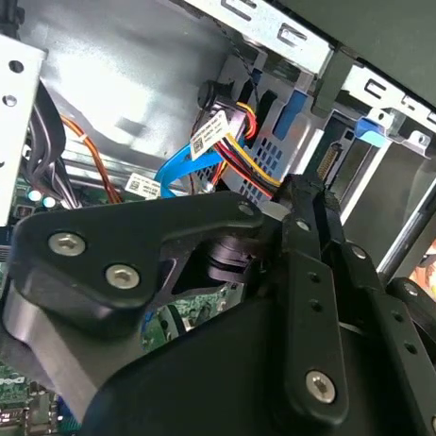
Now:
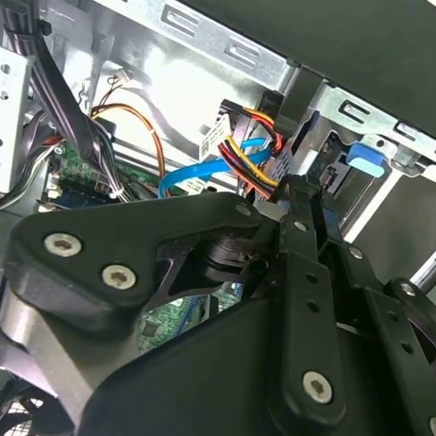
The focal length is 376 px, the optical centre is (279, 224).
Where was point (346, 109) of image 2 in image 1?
[369, 87]
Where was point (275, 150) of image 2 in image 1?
[247, 137]
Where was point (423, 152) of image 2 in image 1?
[418, 119]
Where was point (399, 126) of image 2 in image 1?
[405, 99]
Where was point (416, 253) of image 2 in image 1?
[393, 211]
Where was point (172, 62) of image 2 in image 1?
[93, 57]
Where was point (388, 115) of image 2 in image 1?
[398, 89]
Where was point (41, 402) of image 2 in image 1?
out of view
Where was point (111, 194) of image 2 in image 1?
hidden
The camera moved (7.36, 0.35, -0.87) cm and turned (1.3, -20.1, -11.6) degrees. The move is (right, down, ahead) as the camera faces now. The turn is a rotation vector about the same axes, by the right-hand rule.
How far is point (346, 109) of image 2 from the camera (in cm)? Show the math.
Same point in image 1: (369, 87)
Lens distortion: small
With the camera's turn undone = (369, 87) rotated by (-1.3, 20.1, 11.6) degrees = (558, 112)
Disparity in x = 558 − 346 = 212 px
Pixels from centre = 558 − 279 = 279 px
Depth = (focal length × move right − pixels from centre × move ahead) ÷ disparity = (376 × 7.36 − 279 × (-0.87)) ÷ 212 = (2767.36 − (-242.73)) ÷ 212 = 3010.09 ÷ 212 = 14.2 cm
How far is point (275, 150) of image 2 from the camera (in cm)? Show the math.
Same point in image 1: (247, 137)
Lens distortion: small
With the camera's turn undone = (247, 137) rotated by (-1.3, 20.1, 11.6) degrees = (399, 152)
Disparity in x = 399 − 275 = 124 px
Pixels from centre = 399 − 279 = 120 px
Depth = (focal length × move right − pixels from centre × move ahead) ÷ disparity = (376 × 7.36 − 120 × (-0.87)) ÷ 124 = (2767.36 − (-104.4)) ÷ 124 = 2871.76 ÷ 124 = 23.2 cm
